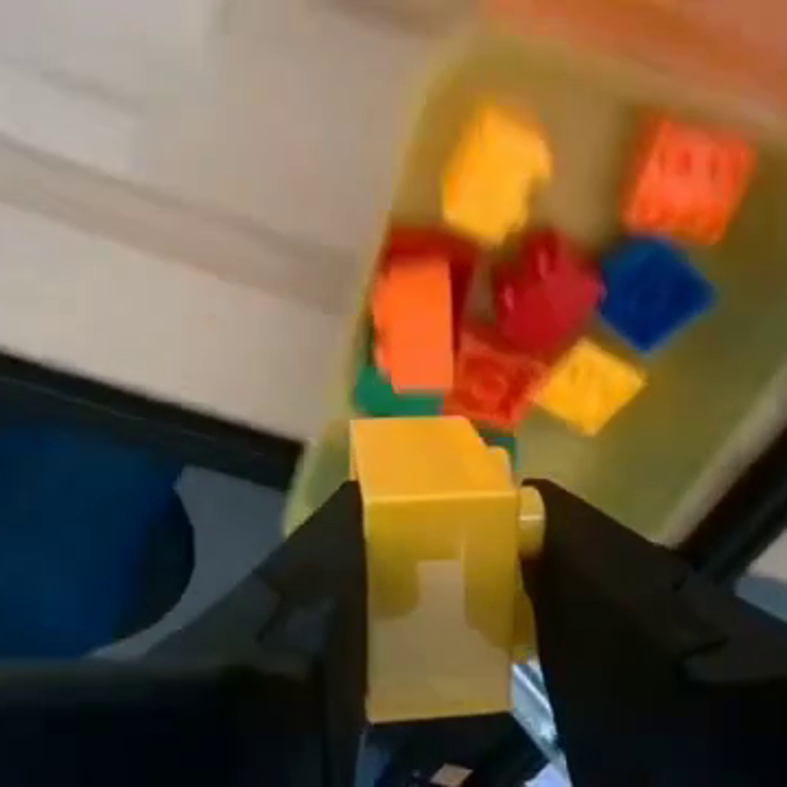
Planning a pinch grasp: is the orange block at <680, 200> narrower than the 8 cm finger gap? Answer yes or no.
yes
